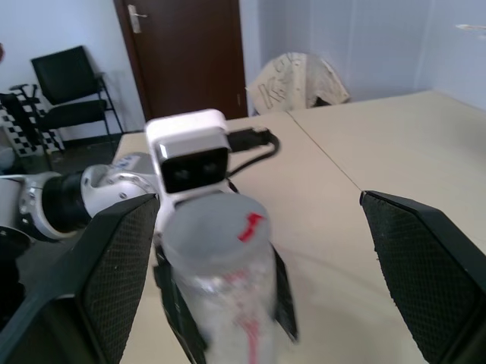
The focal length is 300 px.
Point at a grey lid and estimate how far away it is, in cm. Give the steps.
Pixel: (215, 230)
Opposite edges: (163, 247), (268, 218)
Span in pixels = √((268 - 163)² + (247 - 218)²) = 109 px
Actual span ≈ 4.6 cm
Distance from the camera = focal length · actual span / span in pixels = 300 · 4.6 / 109 = 12.7 cm
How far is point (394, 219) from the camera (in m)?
0.082
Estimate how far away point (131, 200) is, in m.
0.089
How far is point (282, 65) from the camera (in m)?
1.371
